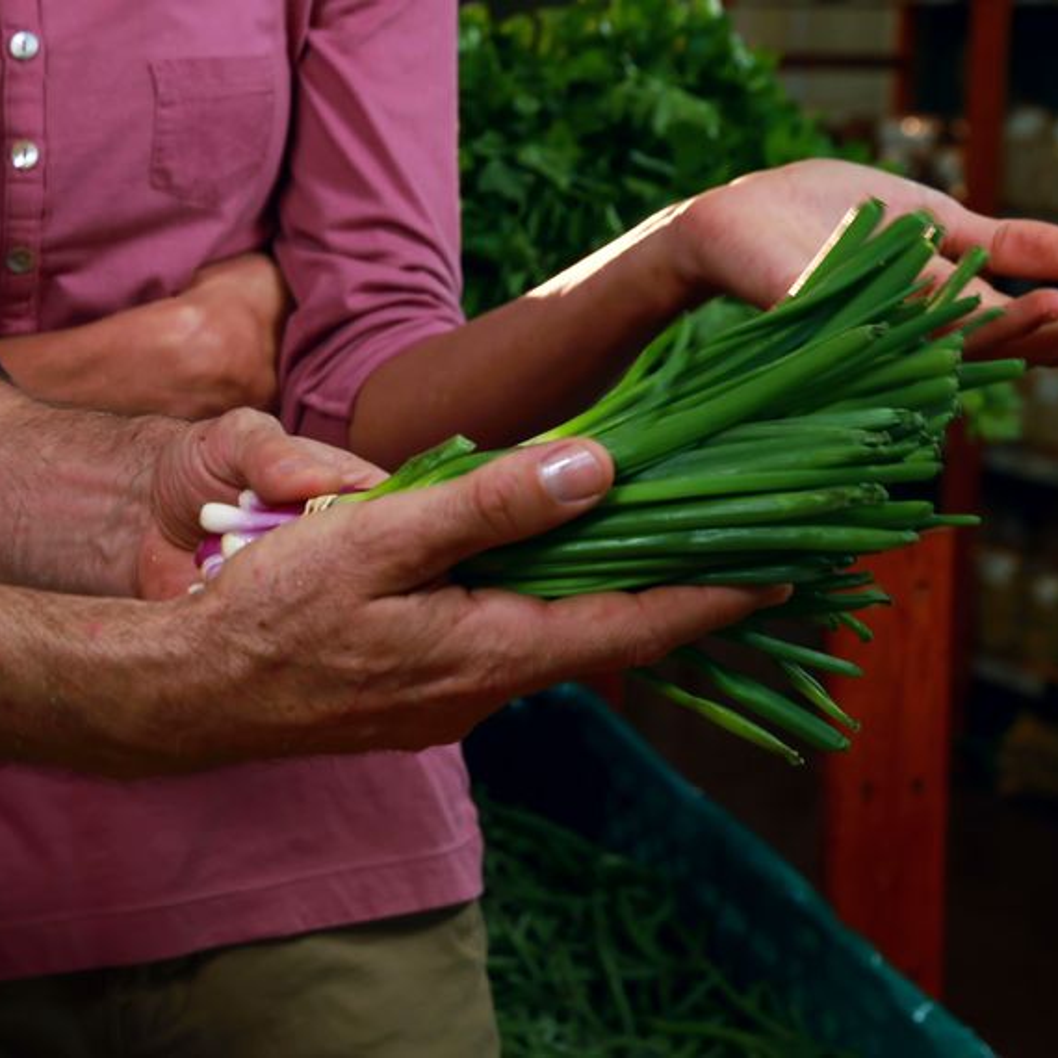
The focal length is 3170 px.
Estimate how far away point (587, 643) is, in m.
0.930
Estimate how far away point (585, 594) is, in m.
0.929
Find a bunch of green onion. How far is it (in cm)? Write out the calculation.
Location: (752, 464)
Endpoints: (206, 574), (988, 316)
Apparent span = √((988 − 206)² + (574 − 316)²) = 823 px
Actual span ≈ 24.1 cm
Depth = focal length × actual span / apparent span = 3170 × 24.1 / 823 = 92.8 cm
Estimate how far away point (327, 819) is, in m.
1.200
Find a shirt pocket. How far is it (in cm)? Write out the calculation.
Location: (212, 123)
Endpoints: (179, 199), (242, 56)
Apparent span = √((242 − 179)² + (199 − 56)²) = 156 px
Actual span ≈ 6.0 cm
Depth = focal length × actual span / apparent span = 3170 × 6.0 / 156 = 121.9 cm
